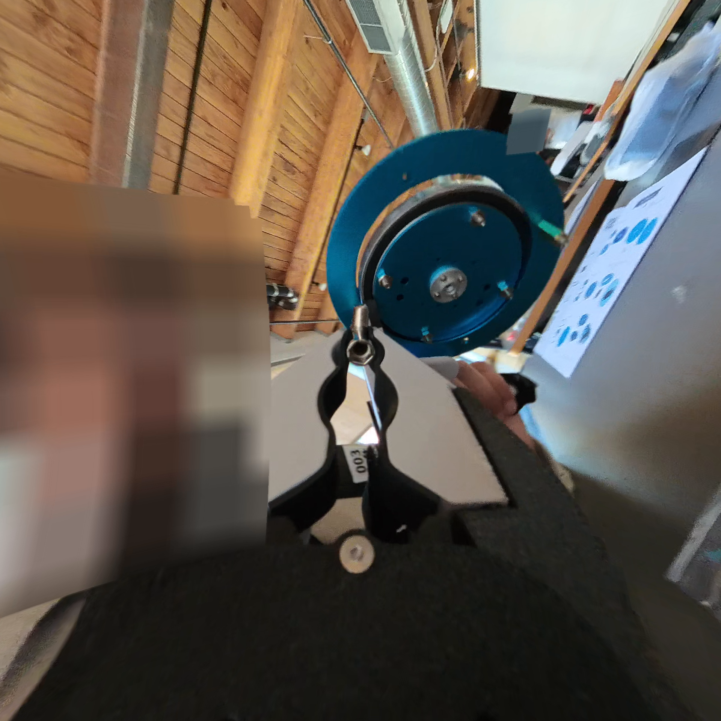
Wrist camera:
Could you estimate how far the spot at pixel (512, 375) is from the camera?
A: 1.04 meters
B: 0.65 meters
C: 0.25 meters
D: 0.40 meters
C: 0.25 meters
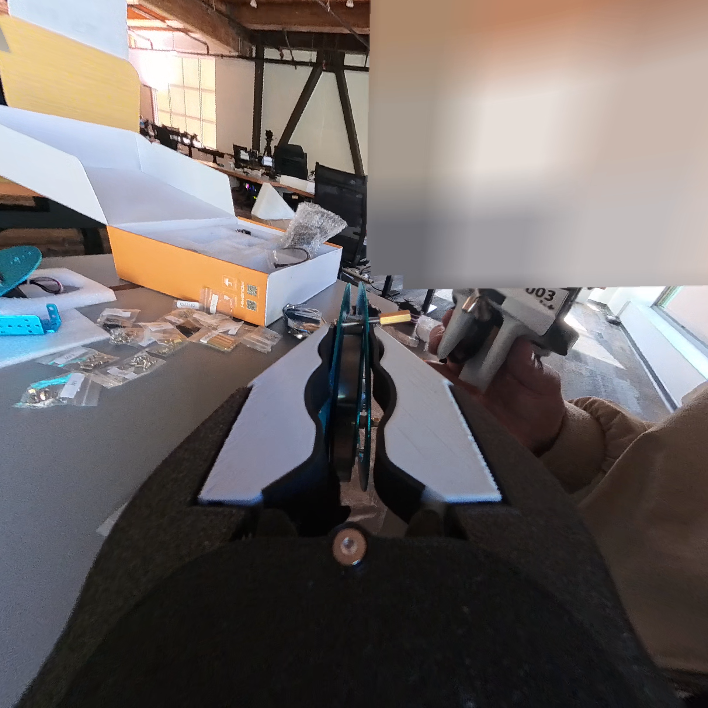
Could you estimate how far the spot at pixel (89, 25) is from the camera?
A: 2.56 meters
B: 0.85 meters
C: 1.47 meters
B: 0.85 meters
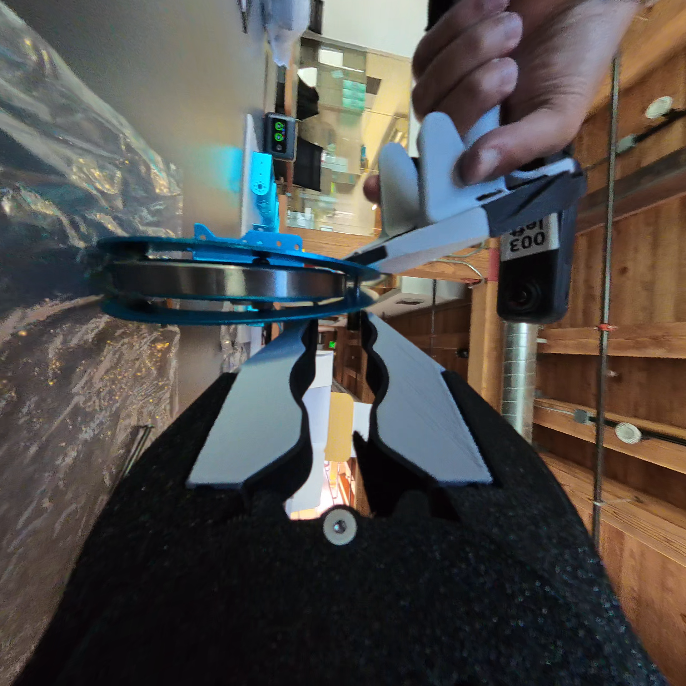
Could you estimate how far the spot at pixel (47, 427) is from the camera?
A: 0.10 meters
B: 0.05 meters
A: 0.10 meters
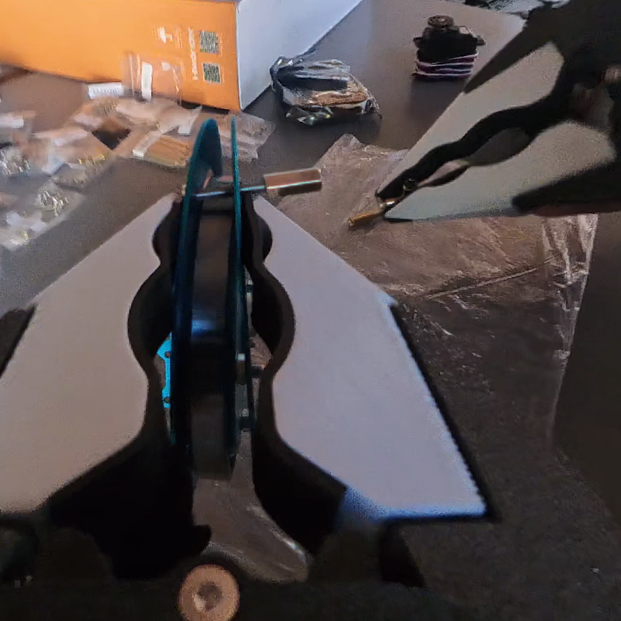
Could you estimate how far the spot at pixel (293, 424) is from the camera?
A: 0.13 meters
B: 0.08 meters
B: 0.08 meters
